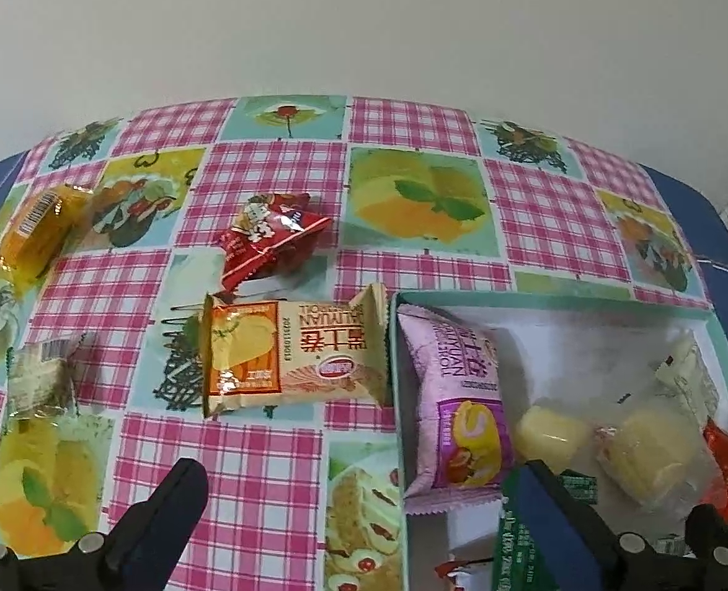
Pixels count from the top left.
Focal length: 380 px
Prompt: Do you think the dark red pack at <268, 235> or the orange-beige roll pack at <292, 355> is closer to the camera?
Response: The orange-beige roll pack.

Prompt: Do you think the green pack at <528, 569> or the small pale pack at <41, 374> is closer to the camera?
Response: The green pack.

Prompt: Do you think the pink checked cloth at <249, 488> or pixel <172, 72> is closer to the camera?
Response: The pink checked cloth at <249, 488>.

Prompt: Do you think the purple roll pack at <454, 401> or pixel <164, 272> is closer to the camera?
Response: The purple roll pack at <454, 401>.

